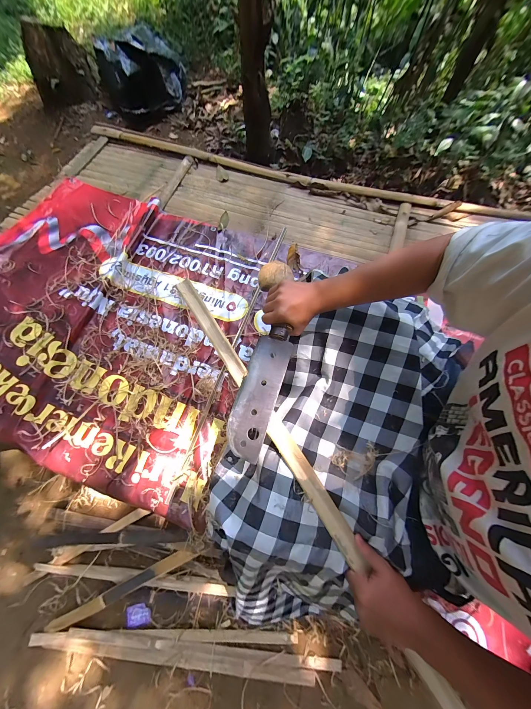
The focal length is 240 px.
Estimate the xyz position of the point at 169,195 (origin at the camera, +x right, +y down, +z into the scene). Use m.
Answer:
(-0.370, -0.612, 0.923)

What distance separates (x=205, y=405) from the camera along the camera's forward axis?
63.1 centimetres

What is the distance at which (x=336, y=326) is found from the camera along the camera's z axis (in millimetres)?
475

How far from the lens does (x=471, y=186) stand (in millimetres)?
1402

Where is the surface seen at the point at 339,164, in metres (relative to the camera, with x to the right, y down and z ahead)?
(0.492, -1.256, 1.588)

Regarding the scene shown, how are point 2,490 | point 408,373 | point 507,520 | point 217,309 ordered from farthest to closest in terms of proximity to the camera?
1. point 2,490
2. point 217,309
3. point 408,373
4. point 507,520

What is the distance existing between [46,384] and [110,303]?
0.282 m

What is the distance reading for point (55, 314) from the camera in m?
0.728

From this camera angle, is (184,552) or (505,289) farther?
(184,552)

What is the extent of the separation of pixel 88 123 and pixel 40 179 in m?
0.648

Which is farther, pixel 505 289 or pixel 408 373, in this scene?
pixel 408 373

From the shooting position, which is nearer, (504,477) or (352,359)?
(504,477)

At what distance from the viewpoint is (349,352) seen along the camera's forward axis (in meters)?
0.473

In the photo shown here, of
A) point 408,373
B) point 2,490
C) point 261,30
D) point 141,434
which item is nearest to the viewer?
point 408,373

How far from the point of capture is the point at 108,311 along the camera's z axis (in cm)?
73.1

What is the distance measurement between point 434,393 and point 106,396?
2.541 ft

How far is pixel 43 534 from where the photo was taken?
0.893 m

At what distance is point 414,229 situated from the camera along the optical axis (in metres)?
0.822

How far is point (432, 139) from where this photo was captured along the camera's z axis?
166.1 cm

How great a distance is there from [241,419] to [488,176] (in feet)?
7.038

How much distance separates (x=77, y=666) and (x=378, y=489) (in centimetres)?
118.8

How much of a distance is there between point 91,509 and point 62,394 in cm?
55.7

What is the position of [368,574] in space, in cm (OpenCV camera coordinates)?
(15.6, 33.5, 36.5)
